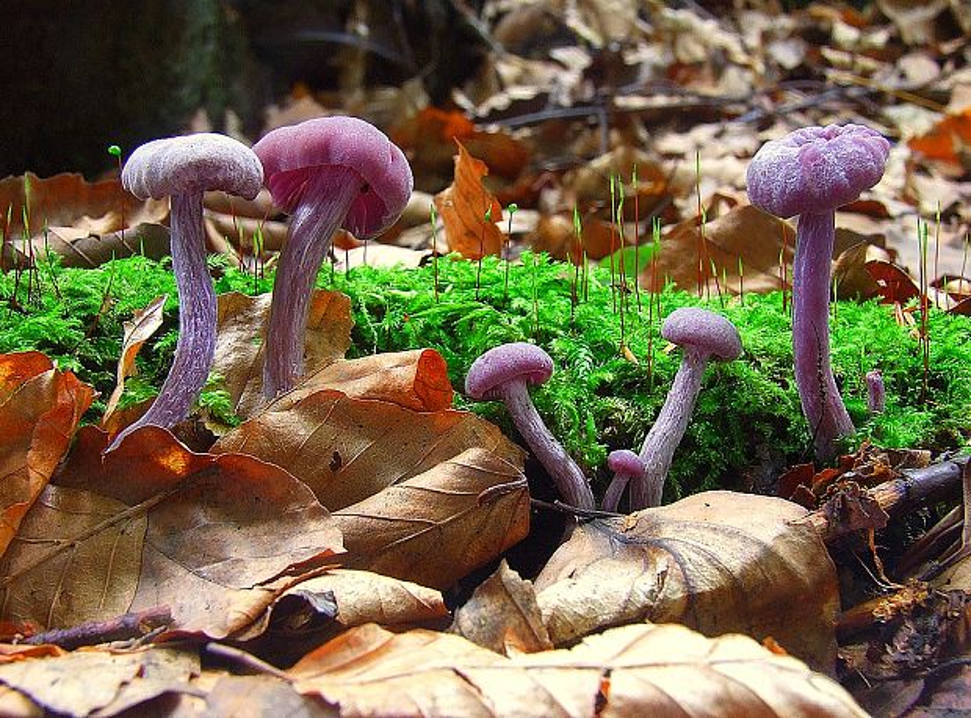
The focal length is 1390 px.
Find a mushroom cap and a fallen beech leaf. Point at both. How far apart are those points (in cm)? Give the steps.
Mushroom cap: at (343, 152), depth ≈ 26.6 cm
Fallen beech leaf: at (359, 442), depth ≈ 25.4 cm
Gap across the image ≈ 5.5 cm
Depth gap = 26.6 - 25.4 = 1.2 cm
Total distance = sqrt(gap across the image^2 + depth gap^2) = sqrt(5.5^2 + 1.2^2) = 5.6 cm
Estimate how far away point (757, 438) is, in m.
0.29
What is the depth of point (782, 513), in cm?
24.6
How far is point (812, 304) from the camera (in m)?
0.28
